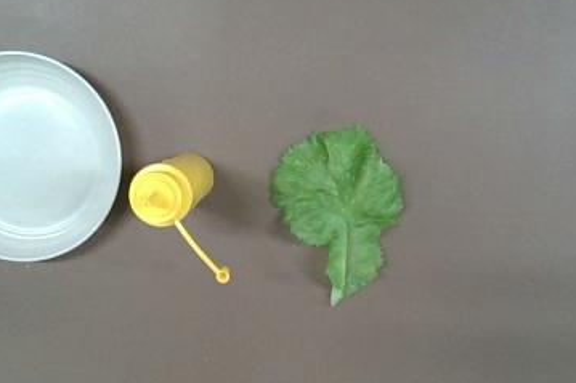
Input: Coming at the yellow squeeze bottle seen at (166, 191) from the same side as the green lettuce leaf: is that the right or left in the camera image?
Output: right
Input: Suppose someone mistakenly exchanged the positions of the green lettuce leaf and the yellow squeeze bottle seen at (166, 191). Would the yellow squeeze bottle seen at (166, 191) end up on the right or left of the green lettuce leaf from this camera's view?
Output: right
